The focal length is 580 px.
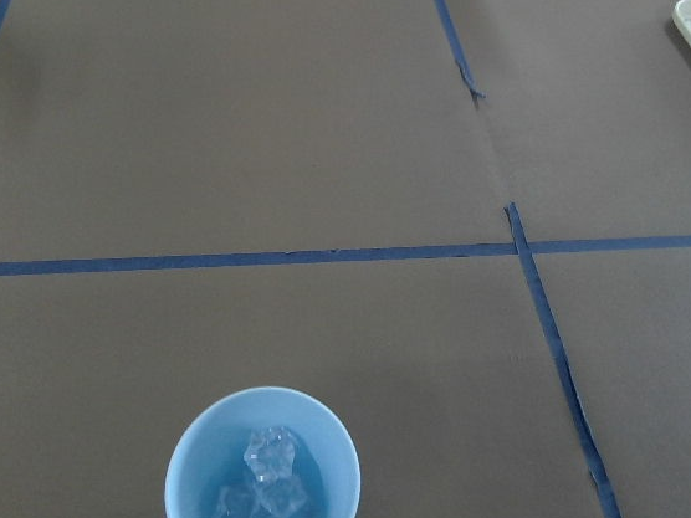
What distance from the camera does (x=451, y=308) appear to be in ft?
1.239

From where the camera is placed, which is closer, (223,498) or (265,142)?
(223,498)

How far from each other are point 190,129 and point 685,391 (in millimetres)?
386

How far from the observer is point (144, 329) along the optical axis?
0.350 metres

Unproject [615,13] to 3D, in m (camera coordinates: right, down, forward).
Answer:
(0.277, -0.252, 0.584)

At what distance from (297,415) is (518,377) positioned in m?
0.160

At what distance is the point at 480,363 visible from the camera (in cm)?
35.8

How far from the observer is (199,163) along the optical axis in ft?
1.393

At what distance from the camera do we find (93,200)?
0.398 metres

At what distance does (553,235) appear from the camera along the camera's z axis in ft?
1.374

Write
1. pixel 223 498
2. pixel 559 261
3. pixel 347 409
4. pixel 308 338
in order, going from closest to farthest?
pixel 223 498
pixel 347 409
pixel 308 338
pixel 559 261

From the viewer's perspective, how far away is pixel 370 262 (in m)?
0.391

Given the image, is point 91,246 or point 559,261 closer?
point 91,246

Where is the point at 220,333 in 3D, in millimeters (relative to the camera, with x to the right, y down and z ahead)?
(-76, 45, 353)

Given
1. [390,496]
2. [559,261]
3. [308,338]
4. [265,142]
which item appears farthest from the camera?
[265,142]

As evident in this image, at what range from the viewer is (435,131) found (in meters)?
0.466

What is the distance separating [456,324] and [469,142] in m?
0.166

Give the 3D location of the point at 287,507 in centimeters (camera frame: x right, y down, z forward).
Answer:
(-2.7, 11.7, 27.3)

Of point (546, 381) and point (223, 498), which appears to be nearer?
point (223, 498)

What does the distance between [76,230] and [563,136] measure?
38.0 cm

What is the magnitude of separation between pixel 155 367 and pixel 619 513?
27.2 centimetres

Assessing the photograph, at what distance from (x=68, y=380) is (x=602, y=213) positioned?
0.381 meters

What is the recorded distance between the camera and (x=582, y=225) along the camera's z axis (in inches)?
16.79
